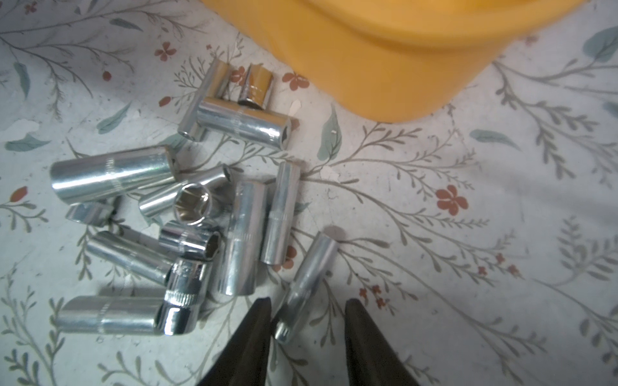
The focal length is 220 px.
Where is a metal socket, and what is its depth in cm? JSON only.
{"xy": [91, 179], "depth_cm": 10.1}
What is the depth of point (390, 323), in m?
0.099
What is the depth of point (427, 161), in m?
0.114
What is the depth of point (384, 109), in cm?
10.2
